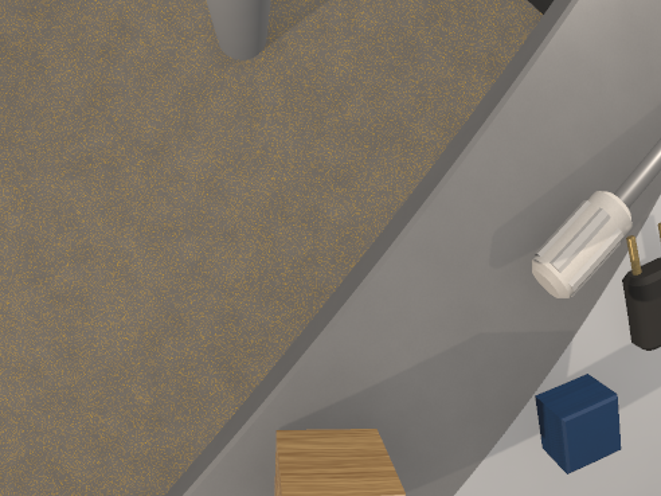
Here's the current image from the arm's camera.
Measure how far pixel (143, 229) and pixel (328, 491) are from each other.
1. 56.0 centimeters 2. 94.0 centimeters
2
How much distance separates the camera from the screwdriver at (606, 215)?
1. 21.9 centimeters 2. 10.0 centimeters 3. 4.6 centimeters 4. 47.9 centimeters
1
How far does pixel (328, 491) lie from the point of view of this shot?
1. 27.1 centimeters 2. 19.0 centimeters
2
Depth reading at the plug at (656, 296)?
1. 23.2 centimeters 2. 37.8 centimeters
1
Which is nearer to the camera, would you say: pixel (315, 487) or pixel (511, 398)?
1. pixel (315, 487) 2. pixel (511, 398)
1
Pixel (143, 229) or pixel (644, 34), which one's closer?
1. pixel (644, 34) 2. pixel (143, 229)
1
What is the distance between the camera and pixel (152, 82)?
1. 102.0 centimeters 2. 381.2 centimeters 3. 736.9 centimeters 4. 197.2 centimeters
1
